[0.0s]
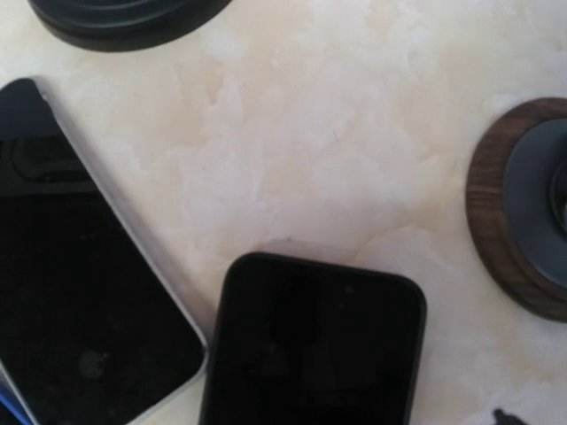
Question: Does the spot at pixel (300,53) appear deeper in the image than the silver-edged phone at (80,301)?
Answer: Yes.

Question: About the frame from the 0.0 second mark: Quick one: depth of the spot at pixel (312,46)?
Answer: The camera is 18.2 centimeters from the spot at pixel (312,46).

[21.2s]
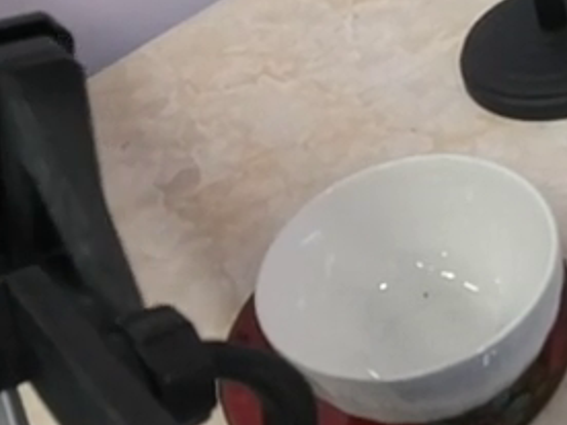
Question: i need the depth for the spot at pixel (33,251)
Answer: Depth: 26.8 centimeters.

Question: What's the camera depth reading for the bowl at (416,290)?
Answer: I'd estimate 44.2 centimeters.

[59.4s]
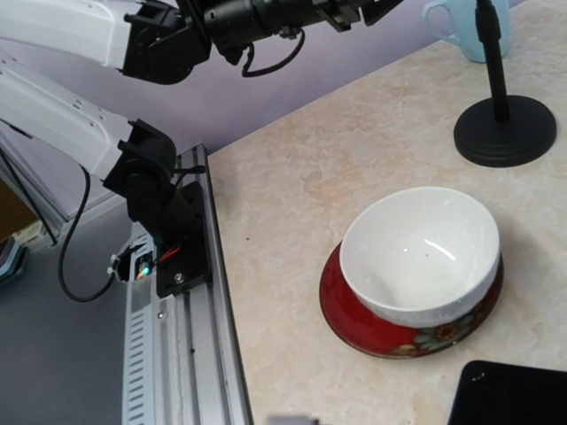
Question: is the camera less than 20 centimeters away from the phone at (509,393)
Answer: No.

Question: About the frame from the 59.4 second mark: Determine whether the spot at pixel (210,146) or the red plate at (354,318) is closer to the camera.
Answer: The red plate at (354,318) is closest.

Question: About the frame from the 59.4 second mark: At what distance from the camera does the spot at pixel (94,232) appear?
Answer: Roughly 68.9 centimeters from the viewpoint.

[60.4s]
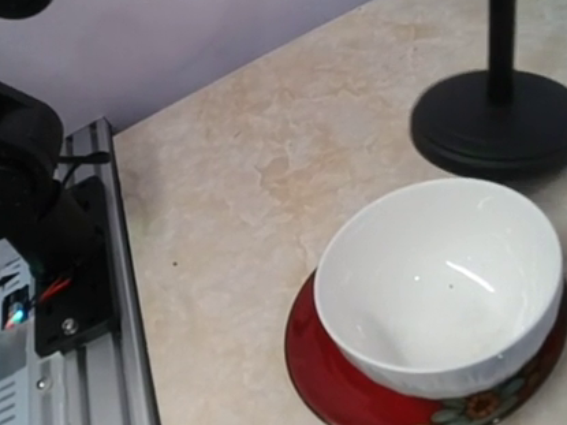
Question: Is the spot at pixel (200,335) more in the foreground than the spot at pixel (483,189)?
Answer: No.

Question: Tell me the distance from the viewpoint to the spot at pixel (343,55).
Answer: Looks like 63.6 centimeters.

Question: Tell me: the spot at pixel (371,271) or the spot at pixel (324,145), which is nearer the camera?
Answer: Pretty sure it's the spot at pixel (371,271).

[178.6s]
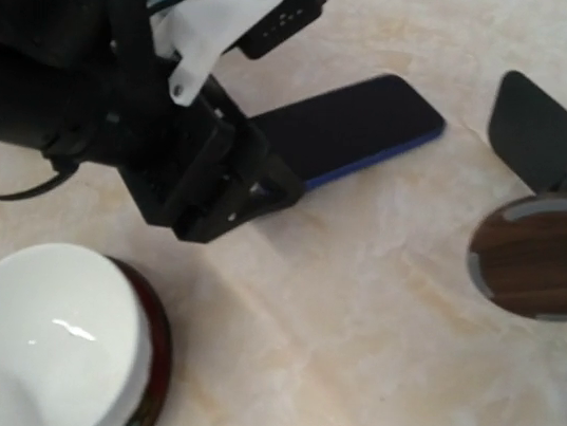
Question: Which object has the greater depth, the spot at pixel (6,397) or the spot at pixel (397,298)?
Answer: My answer is the spot at pixel (397,298).

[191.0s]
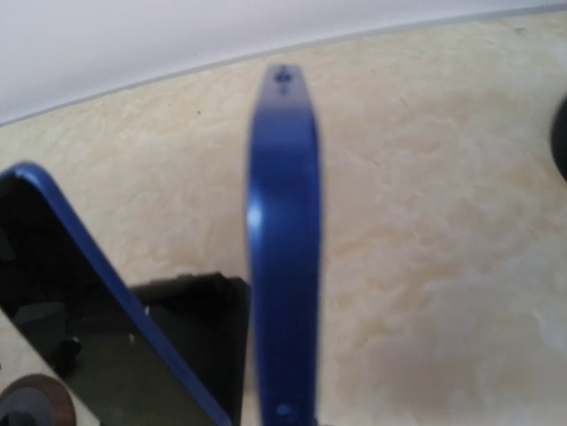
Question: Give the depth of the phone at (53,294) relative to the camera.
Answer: I'd estimate 16.2 centimeters.

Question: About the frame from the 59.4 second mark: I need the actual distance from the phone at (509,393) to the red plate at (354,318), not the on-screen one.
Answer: Best guess: 13.4 centimeters.

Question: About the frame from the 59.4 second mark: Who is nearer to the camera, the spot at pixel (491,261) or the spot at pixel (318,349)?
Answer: Closer: the spot at pixel (491,261)

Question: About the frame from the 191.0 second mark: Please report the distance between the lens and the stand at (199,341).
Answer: 26.4 centimeters, roughly.

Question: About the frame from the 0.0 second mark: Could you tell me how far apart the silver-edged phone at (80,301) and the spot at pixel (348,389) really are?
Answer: roughly 10.0 centimeters

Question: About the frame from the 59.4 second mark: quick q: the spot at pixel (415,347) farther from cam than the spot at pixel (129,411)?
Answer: No.

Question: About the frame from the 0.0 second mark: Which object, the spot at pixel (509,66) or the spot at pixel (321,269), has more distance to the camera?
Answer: The spot at pixel (509,66) is more distant.

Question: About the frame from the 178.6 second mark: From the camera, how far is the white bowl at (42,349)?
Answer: The camera is 28.5 centimeters from the white bowl at (42,349).

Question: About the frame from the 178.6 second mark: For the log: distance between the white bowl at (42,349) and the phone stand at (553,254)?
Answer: 27.8 centimeters

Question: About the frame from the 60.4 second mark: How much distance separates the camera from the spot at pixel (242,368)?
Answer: About 41.9 centimeters from the camera.

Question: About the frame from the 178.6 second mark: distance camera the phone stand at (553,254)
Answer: Somewhere near 24.8 centimeters.

